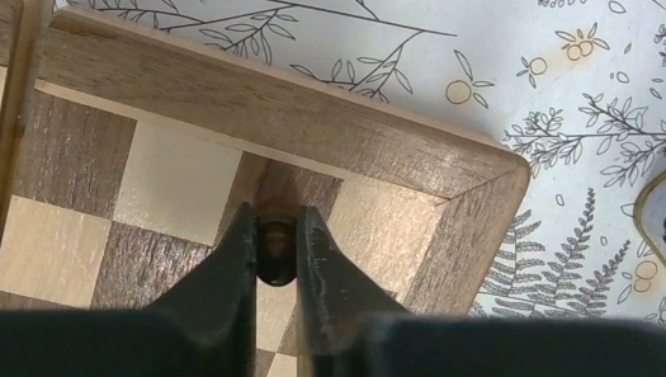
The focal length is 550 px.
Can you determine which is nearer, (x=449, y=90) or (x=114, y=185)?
(x=114, y=185)

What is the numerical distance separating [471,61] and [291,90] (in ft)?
0.217

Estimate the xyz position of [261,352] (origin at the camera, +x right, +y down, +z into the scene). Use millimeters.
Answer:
(-23, 52, 176)

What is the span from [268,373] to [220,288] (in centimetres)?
10.0

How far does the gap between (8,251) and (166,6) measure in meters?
0.085

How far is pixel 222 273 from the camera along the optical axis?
9.6 cm

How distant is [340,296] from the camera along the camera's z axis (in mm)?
87

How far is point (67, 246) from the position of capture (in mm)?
152

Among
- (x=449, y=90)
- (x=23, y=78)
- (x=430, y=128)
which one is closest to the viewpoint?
(x=23, y=78)

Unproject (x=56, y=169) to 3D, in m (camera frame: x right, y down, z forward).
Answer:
(-0.076, -0.005, 0.144)

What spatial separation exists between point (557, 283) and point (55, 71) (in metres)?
0.188

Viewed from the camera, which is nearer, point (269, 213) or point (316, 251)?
point (316, 251)

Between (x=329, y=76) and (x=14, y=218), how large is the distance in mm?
102

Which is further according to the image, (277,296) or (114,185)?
(277,296)

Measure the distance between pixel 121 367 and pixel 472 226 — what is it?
0.476 feet

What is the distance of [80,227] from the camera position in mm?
151

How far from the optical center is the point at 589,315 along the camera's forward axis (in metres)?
0.224

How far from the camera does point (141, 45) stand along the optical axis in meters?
0.136

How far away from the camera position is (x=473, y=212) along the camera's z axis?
6.72 inches

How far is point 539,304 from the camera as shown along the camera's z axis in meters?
0.218

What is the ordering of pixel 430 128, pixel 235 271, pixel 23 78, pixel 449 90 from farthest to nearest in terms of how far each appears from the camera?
pixel 449 90 → pixel 430 128 → pixel 23 78 → pixel 235 271

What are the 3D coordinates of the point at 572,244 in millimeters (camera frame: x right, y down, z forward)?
(87, 20, 211)

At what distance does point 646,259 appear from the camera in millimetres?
219
